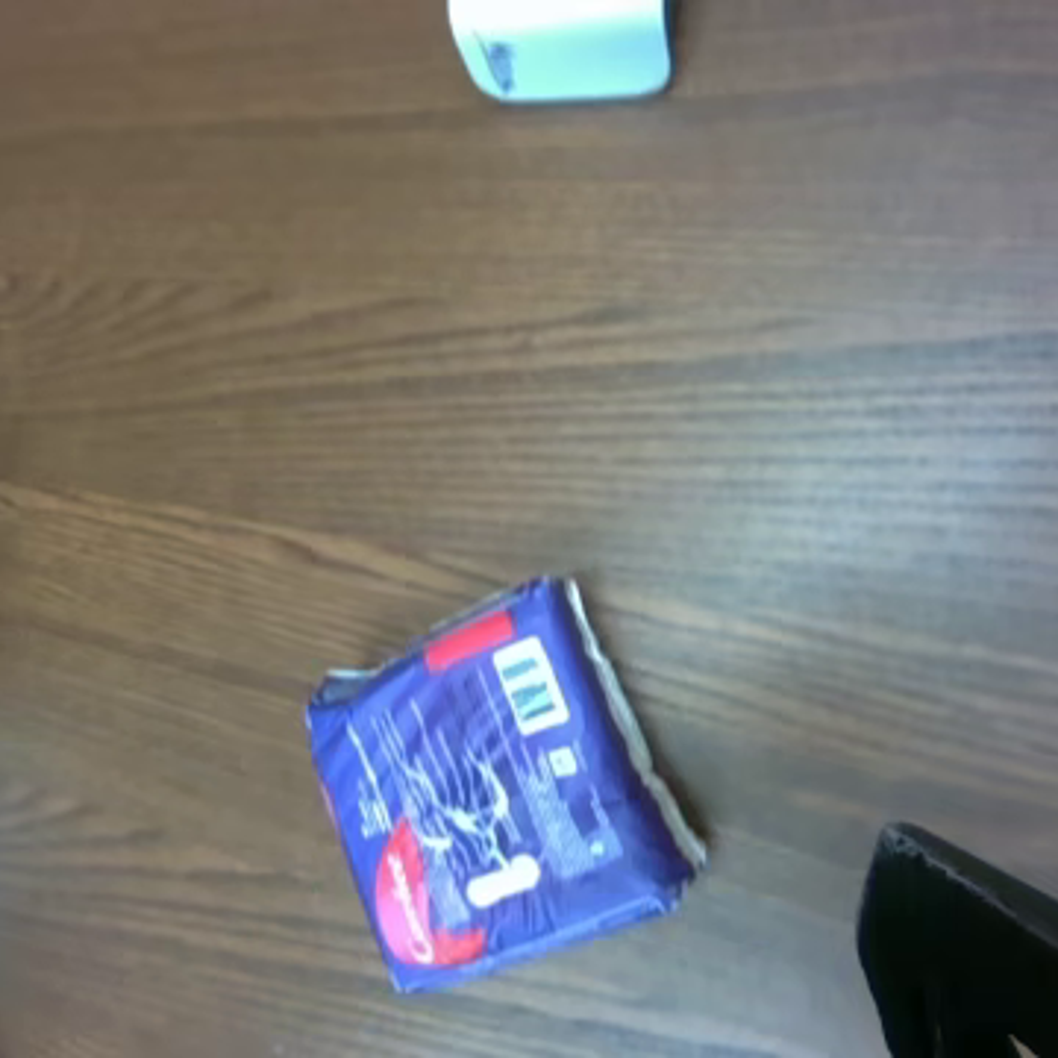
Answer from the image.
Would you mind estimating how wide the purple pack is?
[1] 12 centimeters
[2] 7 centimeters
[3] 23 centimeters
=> 1
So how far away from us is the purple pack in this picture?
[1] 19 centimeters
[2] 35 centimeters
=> 2
